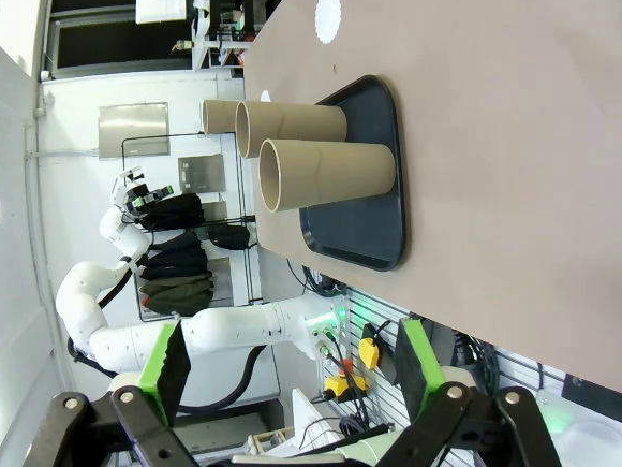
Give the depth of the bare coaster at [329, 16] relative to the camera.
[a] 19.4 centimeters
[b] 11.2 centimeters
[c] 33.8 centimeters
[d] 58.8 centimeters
[d] 58.8 centimeters
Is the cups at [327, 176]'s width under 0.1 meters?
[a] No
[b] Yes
[b] Yes
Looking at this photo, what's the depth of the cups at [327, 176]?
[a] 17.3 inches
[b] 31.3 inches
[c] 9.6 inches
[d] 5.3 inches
[a] 17.3 inches
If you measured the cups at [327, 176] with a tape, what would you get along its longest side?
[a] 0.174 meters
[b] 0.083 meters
[a] 0.174 meters
